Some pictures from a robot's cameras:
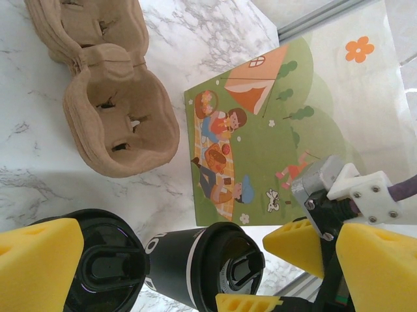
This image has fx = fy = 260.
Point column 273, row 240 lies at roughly 25 cm from the camera.
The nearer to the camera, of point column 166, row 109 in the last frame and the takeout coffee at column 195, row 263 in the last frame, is the takeout coffee at column 195, row 263 in the last frame.
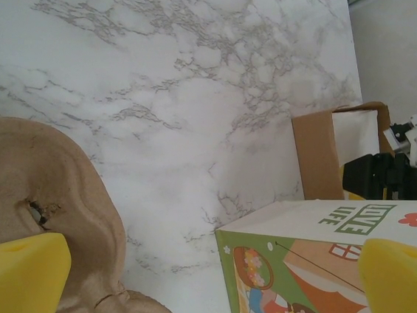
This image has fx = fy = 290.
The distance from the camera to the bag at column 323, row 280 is 20 cm.
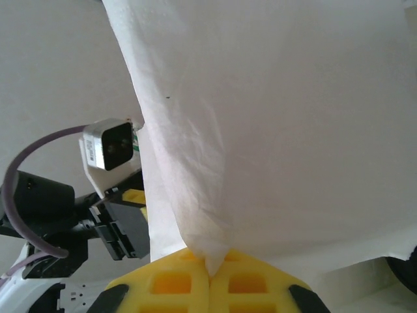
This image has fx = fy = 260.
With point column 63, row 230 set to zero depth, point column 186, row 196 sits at -20 cm.
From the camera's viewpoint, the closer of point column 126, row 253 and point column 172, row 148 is point column 172, row 148.
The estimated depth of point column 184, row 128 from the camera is 9 cm.
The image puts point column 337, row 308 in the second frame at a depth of 20 cm.
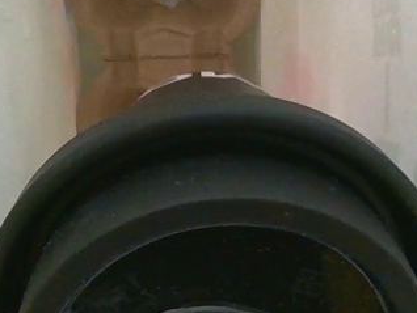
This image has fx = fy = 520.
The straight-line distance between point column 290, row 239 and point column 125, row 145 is 3 cm.
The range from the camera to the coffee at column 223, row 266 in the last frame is 8 cm.
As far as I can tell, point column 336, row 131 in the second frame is 42 cm from the camera.
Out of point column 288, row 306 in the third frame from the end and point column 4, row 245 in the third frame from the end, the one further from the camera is point column 288, row 306 in the third frame from the end.
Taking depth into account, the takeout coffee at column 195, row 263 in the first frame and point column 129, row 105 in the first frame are 18 cm apart.
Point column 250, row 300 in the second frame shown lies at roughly 27 cm from the camera.
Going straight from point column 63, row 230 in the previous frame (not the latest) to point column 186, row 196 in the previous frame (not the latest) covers 27 cm.
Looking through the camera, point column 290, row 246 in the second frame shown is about 22 cm away.
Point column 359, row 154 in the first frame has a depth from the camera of 25 cm.
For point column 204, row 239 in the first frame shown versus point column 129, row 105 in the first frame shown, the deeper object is point column 129, row 105 in the first frame shown.
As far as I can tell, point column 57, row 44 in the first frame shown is 21 cm from the camera.
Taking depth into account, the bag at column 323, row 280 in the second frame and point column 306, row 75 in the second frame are 32 cm apart.
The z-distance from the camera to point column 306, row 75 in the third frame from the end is 43 cm.
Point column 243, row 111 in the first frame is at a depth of 33 cm.
